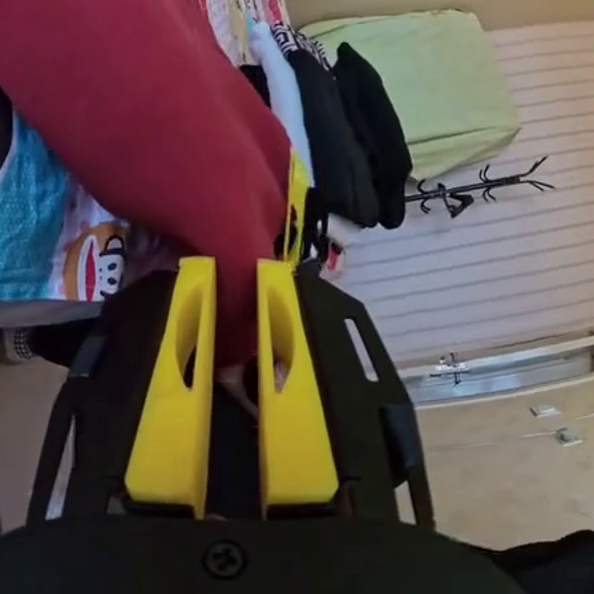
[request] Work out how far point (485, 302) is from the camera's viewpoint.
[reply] The distance from the camera to point (485, 302) is 249.4 cm.
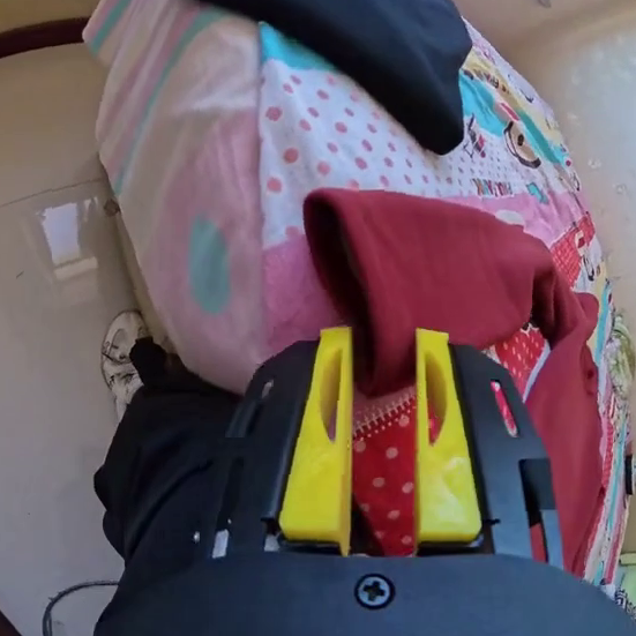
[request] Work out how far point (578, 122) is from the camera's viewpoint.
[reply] The distance from the camera to point (578, 122) is 111.1 cm.
